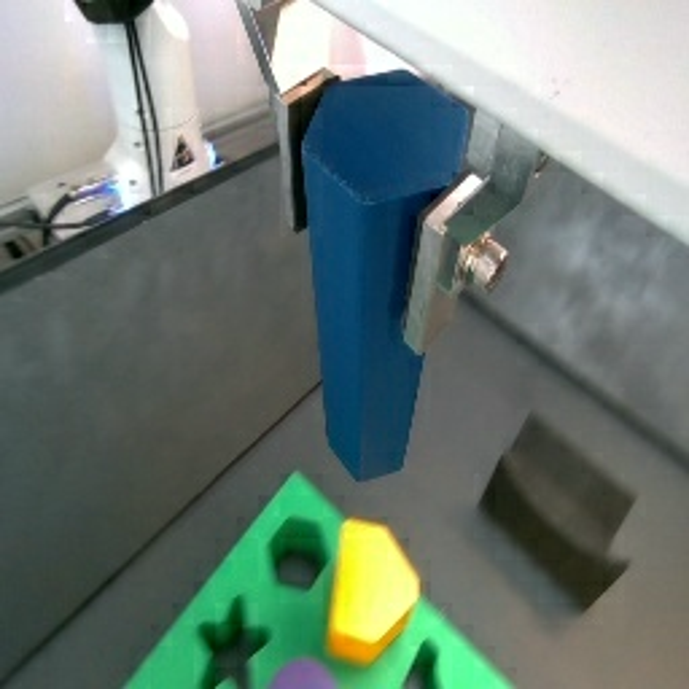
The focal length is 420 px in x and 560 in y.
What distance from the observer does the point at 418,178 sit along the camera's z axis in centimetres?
12.0

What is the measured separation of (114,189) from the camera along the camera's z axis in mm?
706

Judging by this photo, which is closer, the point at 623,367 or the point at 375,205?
the point at 375,205

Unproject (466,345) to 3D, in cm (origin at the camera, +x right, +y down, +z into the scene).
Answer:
(18.3, -0.2, 59.2)

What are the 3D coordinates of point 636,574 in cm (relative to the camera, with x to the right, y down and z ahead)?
(30.8, 17.5, 42.8)

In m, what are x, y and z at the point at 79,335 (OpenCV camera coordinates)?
(-0.230, -0.008, 0.375)

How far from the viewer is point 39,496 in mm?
351

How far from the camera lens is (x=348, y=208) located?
0.122 metres

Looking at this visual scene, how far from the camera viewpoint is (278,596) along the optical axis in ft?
1.122

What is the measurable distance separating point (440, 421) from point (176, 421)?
302 millimetres

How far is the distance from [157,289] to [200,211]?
0.079 meters

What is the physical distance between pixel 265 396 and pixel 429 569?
22.1 centimetres

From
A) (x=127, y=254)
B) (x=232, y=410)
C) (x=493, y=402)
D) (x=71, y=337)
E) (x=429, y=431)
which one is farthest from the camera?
(x=493, y=402)

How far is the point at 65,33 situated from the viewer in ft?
2.250

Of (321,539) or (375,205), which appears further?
(321,539)

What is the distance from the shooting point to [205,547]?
409 mm

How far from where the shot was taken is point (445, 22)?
0.080 metres

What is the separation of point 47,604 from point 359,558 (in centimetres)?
26.8

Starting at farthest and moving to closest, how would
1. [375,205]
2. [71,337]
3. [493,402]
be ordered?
1. [493,402]
2. [71,337]
3. [375,205]

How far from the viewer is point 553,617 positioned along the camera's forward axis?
399 mm

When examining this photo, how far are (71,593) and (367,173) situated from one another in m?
0.393

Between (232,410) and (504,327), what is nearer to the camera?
(232,410)

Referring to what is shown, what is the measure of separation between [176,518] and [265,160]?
315mm
